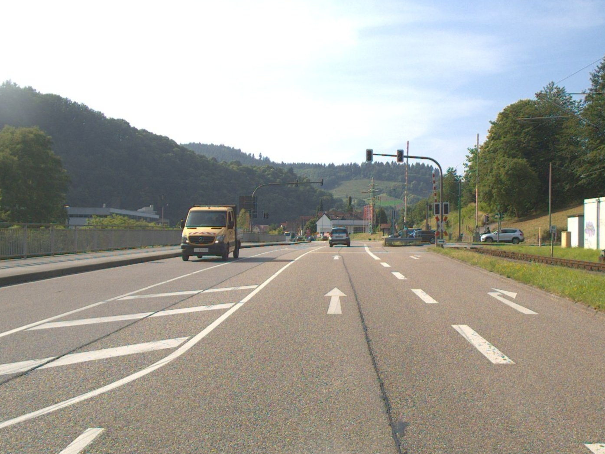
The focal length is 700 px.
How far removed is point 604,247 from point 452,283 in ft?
73.4

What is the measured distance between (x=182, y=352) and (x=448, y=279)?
11.8 meters

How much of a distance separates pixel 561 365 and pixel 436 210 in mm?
38667

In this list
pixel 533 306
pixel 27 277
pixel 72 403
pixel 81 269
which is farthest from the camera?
pixel 81 269

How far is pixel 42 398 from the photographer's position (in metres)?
6.13

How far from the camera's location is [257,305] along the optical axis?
42.1 feet

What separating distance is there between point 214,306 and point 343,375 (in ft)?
19.6

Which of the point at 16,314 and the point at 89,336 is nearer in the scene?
the point at 89,336

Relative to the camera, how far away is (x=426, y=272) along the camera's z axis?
847 inches

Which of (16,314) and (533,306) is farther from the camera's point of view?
(533,306)

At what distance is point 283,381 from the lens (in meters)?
6.75

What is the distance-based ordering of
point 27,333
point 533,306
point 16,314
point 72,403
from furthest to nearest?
point 533,306, point 16,314, point 27,333, point 72,403

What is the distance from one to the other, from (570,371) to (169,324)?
229 inches

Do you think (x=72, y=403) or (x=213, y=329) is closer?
(x=72, y=403)

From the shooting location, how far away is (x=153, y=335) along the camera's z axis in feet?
30.7

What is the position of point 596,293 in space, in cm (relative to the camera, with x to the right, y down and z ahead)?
(528, 113, 1225)

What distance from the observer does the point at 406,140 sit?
62.1 metres

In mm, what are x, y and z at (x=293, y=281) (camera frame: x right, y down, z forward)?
(-226, 1359, 18408)

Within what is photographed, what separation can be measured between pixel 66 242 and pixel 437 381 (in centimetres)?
2503

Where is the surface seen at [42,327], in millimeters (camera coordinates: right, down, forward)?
(-3665, 1349, 10135)

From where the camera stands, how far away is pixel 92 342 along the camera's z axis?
28.7 feet

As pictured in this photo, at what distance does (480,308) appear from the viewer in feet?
40.3

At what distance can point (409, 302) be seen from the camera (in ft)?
43.9
